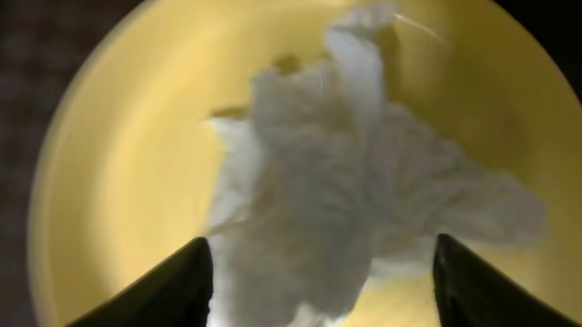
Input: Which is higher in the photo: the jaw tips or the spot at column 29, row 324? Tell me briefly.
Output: The jaw tips are higher in the photo.
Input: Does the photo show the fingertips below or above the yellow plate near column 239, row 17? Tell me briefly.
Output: In the photo, the fingertips are below the yellow plate near column 239, row 17.
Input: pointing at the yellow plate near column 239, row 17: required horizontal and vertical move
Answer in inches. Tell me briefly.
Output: 1.1 in to the left and 2.3 in up, roughly.
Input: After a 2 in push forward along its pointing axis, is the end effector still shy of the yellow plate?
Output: Yes.
